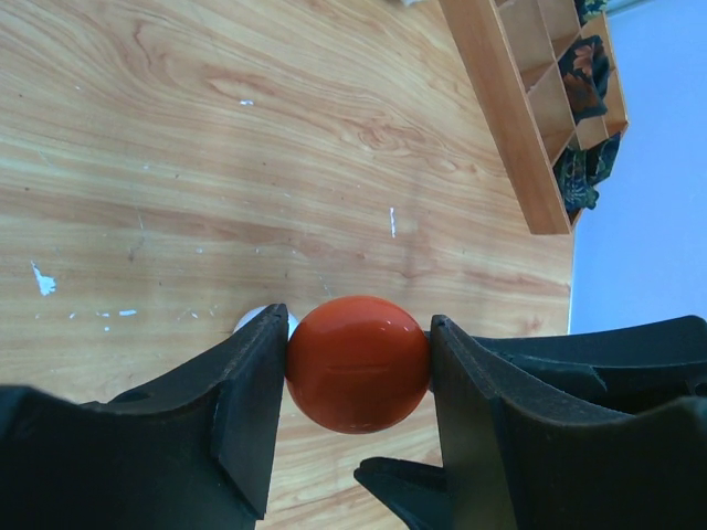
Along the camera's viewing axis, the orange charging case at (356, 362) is 13 cm out.
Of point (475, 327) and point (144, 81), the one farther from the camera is point (475, 327).
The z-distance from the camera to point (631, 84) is 68 cm.
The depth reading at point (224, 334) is 28 cm.
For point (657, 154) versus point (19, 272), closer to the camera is point (19, 272).
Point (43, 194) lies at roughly 21 cm from the camera.
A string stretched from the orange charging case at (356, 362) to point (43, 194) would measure 19 cm.
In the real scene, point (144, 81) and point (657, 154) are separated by 70 cm, point to point.
